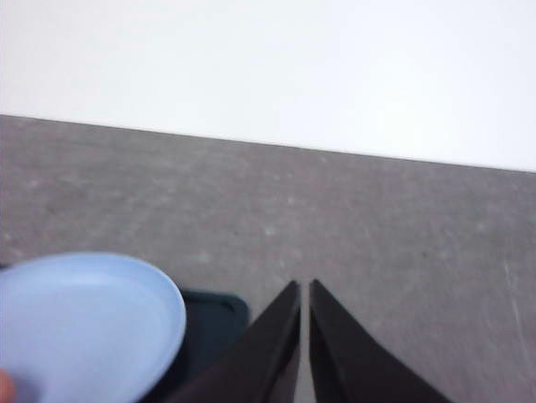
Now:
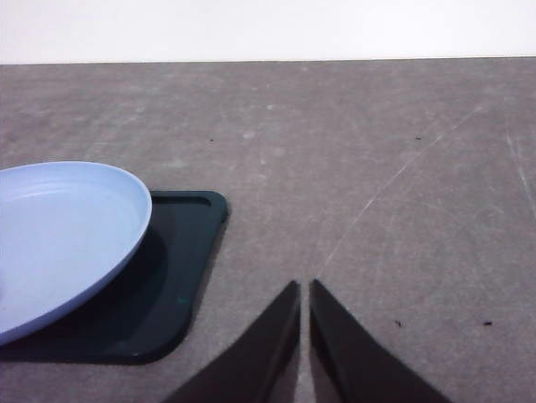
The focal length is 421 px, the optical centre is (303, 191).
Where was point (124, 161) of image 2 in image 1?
[156, 248]
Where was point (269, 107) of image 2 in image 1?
[289, 200]
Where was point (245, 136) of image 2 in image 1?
[266, 232]
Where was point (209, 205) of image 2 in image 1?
[232, 310]
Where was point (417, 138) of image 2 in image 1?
[424, 254]
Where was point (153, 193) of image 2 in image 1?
[184, 294]
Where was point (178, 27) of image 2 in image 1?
[213, 108]
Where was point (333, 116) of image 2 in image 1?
[348, 219]
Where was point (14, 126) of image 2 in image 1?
[54, 195]
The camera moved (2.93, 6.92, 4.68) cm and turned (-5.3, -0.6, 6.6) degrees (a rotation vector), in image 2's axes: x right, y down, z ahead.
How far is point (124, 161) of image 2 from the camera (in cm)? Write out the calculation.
Same point in image 1: (156, 248)
Lens distortion: small
With the camera's turn undone = (156, 248) rotated by (5.3, 0.6, -6.6) degrees = (168, 225)
Disparity in y = 225 − 161 = 64 px
Pixels from centre = 225 − 191 = 34 px
Depth = (focal length × move down − pixels from centre × move ahead) ÷ disparity = (421 × 6.92 − 34 × 4.68) ÷ 64 = (2913.32 − 159.12) ÷ 64 = 2754.2 ÷ 64 = 43.0 cm
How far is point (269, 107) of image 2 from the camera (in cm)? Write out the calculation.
Same point in image 1: (289, 200)
Lens distortion: small
With the camera's turn undone = (289, 200) rotated by (5.3, 0.6, -6.6) degrees = (292, 162)
Disparity in y = 162 − 107 = 55 px
Pixels from centre = 162 − 191 = -29 px
Depth = (focal length × move down − pixels from centre × move ahead) ÷ disparity = (421 × 6.92 − (-29) × 4.68) ÷ 55 = (2913.32 − (-135.72)) ÷ 55 = 3049.04 ÷ 55 = 55.4 cm
